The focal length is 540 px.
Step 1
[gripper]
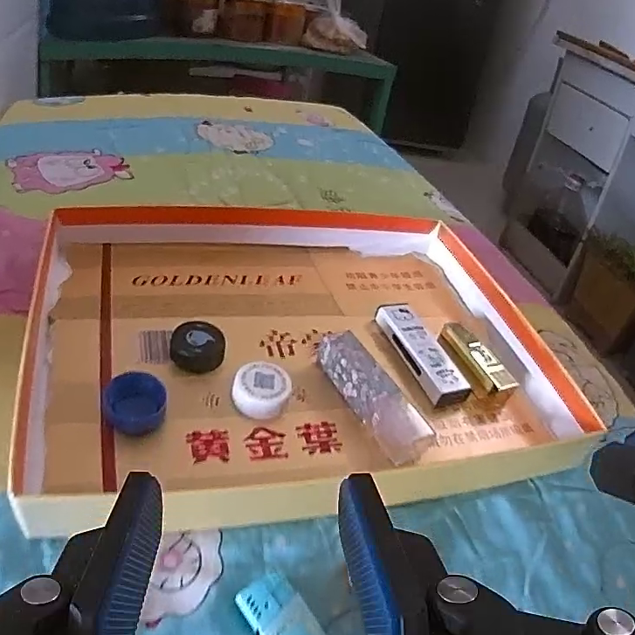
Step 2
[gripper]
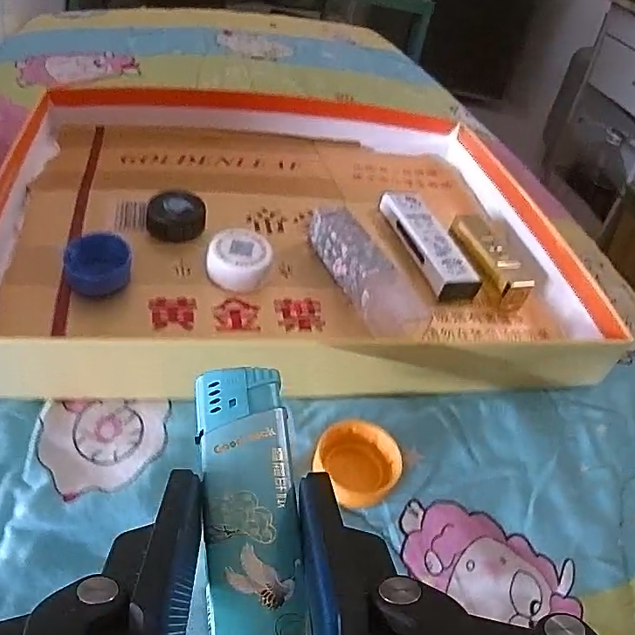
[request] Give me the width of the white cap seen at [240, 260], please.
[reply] 30 mm
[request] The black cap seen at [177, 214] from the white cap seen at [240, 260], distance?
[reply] 44 mm
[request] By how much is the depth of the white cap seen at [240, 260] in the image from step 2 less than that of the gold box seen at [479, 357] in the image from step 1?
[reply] 74 mm
